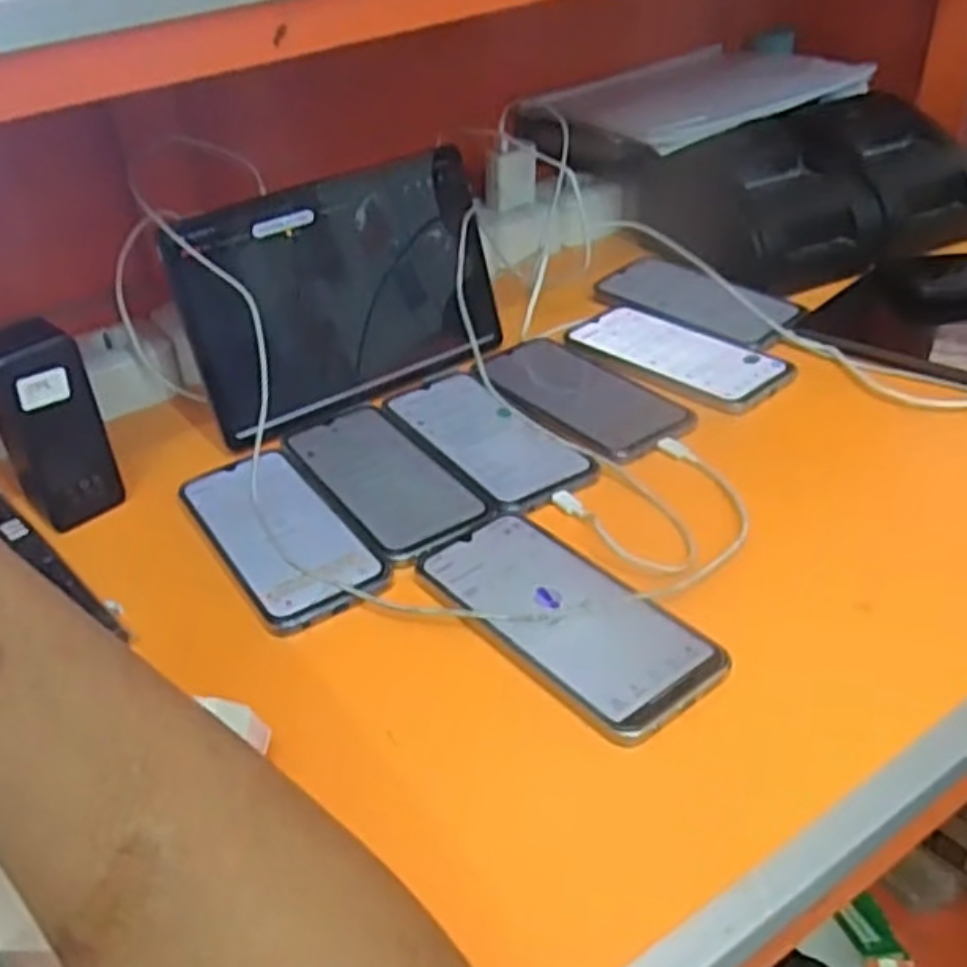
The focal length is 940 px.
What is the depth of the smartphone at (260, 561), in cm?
59.0
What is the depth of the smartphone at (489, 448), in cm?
65.5
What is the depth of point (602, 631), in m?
0.502
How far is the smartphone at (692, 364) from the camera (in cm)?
72.4
